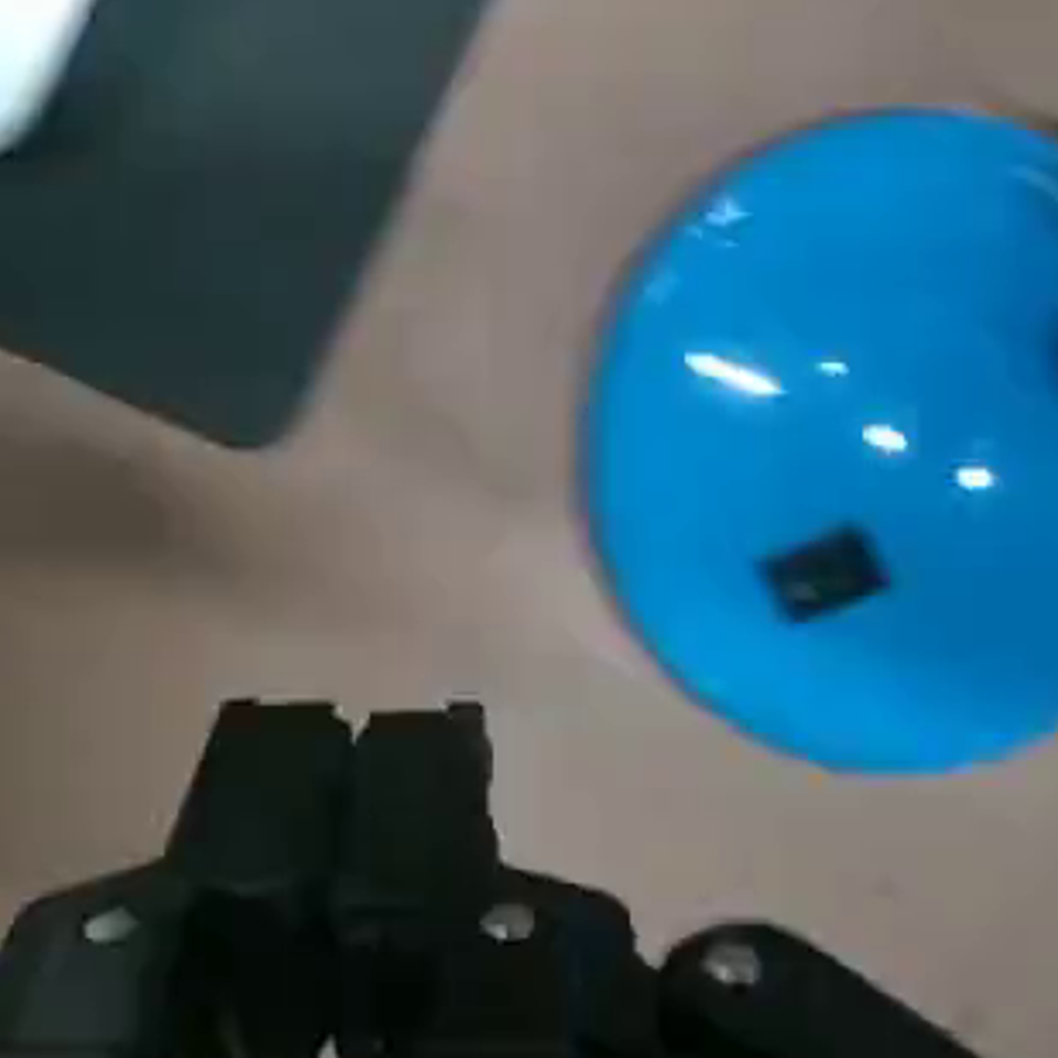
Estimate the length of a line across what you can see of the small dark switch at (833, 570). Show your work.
Physical size ≈ 2.0 cm
Edge pixels: (775, 596), (876, 552)
Size in the image = sqrt((876 - 775)^2 + (596 - 552)^2) = 110 px
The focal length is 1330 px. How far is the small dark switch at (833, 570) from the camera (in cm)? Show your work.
Depth = focal length * physical size / size in the image = 1330 * 2.0 / 110 = 24.2 cm
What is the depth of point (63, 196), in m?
0.25
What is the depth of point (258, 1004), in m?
0.11
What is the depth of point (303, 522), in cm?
26.6
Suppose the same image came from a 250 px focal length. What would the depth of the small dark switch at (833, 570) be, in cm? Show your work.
Depth = focal length * physical size / size in the image = 250 * 2.0 / 110 = 4.5 cm
